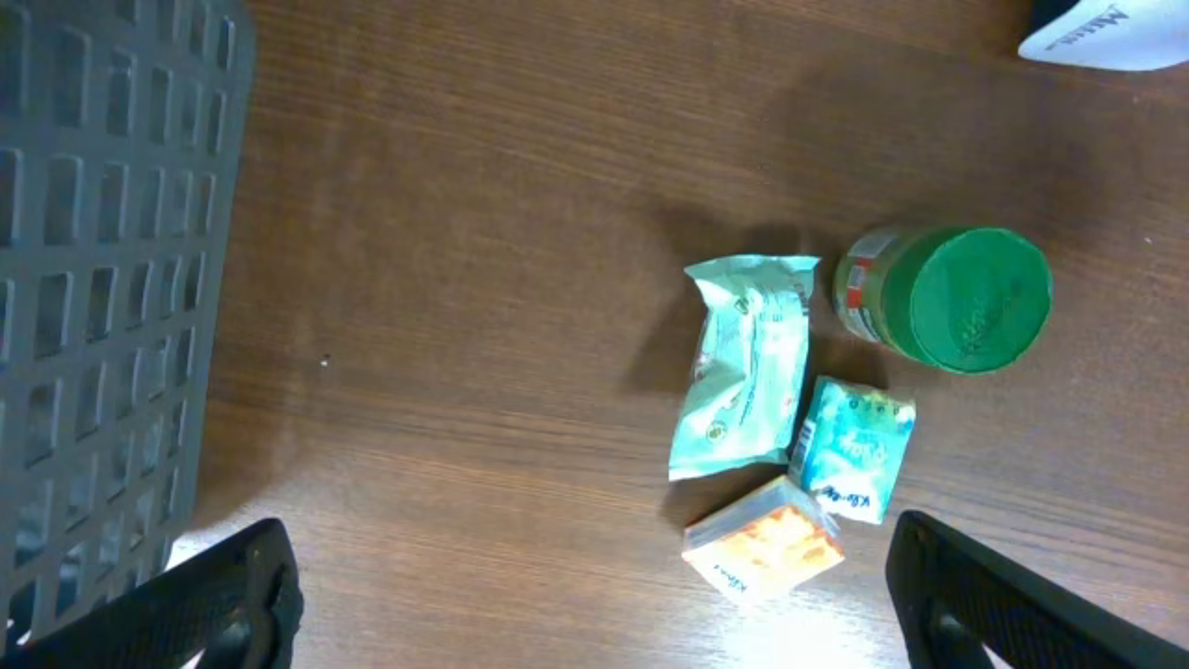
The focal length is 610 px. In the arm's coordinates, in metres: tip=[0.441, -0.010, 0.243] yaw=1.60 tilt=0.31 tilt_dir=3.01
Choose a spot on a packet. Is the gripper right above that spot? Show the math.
Packet: at (732, 433)
Where the gripper would land: (573, 329)
Error right in the image ≈ 0.083 m
Error up in the image ≈ -0.049 m
Image right, in the arm's axes = (cos(yaw), sin(yaw)) = (cos(1.60), sin(1.60)) = (-0.029, 1.000)
Image up, in the arm's axes = (-sin(yaw), cos(yaw)) = (-1.000, -0.029)
Move = error right × image right + error up × image up = 0.083 × (-0.029, 1.000) + (-0.049) × (-1.000, -0.029) = (0.047, 0.084) m
Target = tip + move = (0.441, -0.010) + (0.047, 0.084) = (0.488, 0.074) m
Distance to move = √(0.047² + 0.084²) = 0.096 m
Lined up (within 0.02 m)? 0.096 ≥ 0.02, so no
